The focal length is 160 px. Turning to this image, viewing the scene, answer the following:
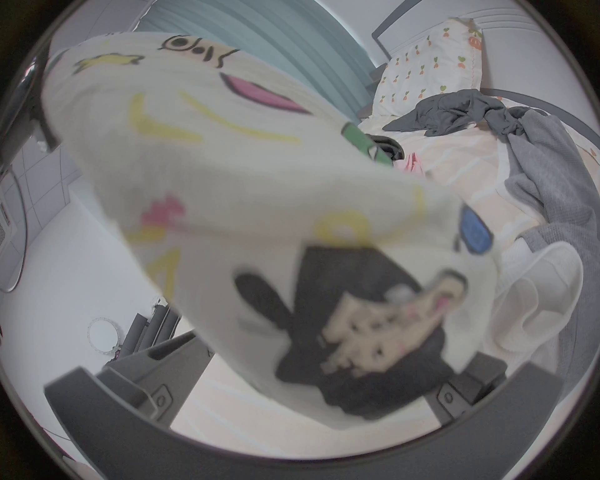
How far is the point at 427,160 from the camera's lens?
0.295 metres

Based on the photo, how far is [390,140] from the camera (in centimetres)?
27.2

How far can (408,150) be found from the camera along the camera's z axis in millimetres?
361
